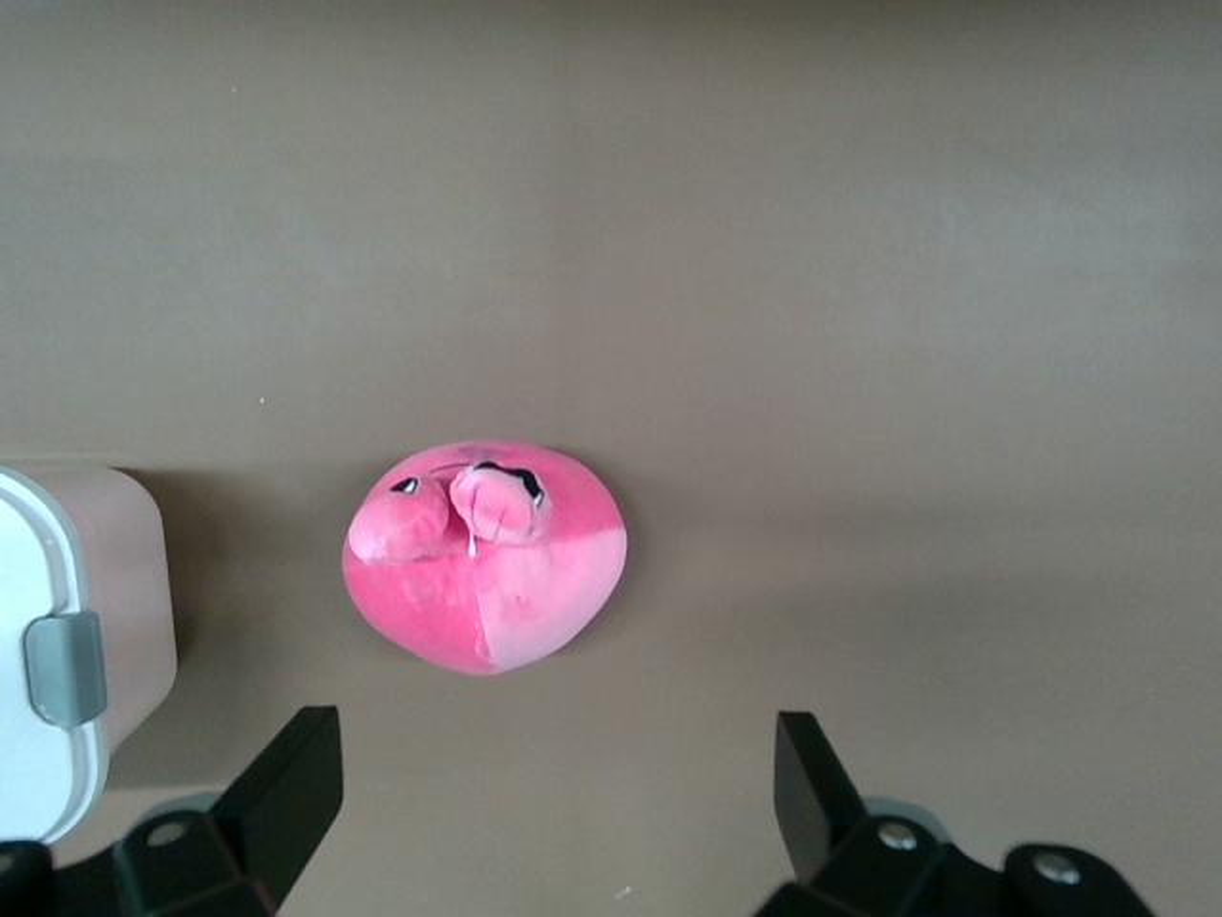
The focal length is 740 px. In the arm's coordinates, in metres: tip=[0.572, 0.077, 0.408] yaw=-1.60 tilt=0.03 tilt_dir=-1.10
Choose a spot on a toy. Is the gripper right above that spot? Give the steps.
Toy: pixel (485, 549)
Going straight down, the gripper lands at: (582, 504)
Offset right in the image ≈ -0.056 m
Offset up in the image ≈ -0.018 m
Image right, in the arm's axes = (cos(yaw), sin(yaw)) = (cos(-1.60), sin(-1.60)) = (-0.029, -1.000)
Image up, in the arm's axes = (-sin(yaw), cos(yaw)) = (1.000, -0.029)
Move = offset right · image right + offset up · image up = -0.056 · (-0.029, -1.000) + (-0.018) · (1.000, -0.029) = (-0.016, 0.057) m
Goal = tip + move = (0.572, 0.077) + (-0.016, 0.057) = (0.556, 0.134) m
Length of the move = √((-0.016)² + 0.057²) = 0.059 m
Lined up (within 0.02 m)? 0.059 ≥ 0.02, so no
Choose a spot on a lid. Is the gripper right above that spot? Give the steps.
Lid: pixel (52, 679)
Going straight down, the gripper lands at: (582, 504)
Offset right in the image ≈ -0.303 m
Offset up in the image ≈ -0.086 m
Image right, in the arm's axes = (cos(yaw), sin(yaw)) = (cos(-1.60), sin(-1.60)) = (-0.029, -1.000)
Image up, in the arm's axes = (-sin(yaw), cos(yaw)) = (1.000, -0.029)
Move = offset right · image right + offset up · image up = -0.303 · (-0.029, -1.000) + (-0.086) · (1.000, -0.029) = (-0.077, 0.305) m
Goal = tip + move = (0.572, 0.077) + (-0.077, 0.305) = (0.495, 0.382) m
Length of the move = √((-0.077)² + 0.305²) = 0.315 m
Lined up (within 0.02 m)? 0.315 ≥ 0.02, so no
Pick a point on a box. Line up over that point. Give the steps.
Box: pixel (86, 625)
Going straight down, the gripper lands at: (582, 504)
Offset right in the image ≈ -0.287 m
Offset up in the image ≈ -0.058 m
Image right, in the arm's axes = (cos(yaw), sin(yaw)) = (cos(-1.60), sin(-1.60)) = (-0.029, -1.000)
Image up, in the arm's axes = (-sin(yaw), cos(yaw)) = (1.000, -0.029)
Move = offset right · image right + offset up · image up = -0.287 · (-0.029, -1.000) + (-0.058) · (1.000, -0.029) = (-0.050, 0.289) m
Goal = tip + move = (0.572, 0.077) + (-0.050, 0.289) = (0.522, 0.366) m
Length of the move = √((-0.050)² + 0.289²) = 0.293 m
Already lined up (within 0.02 m)? 0.293 ≥ 0.02, so no
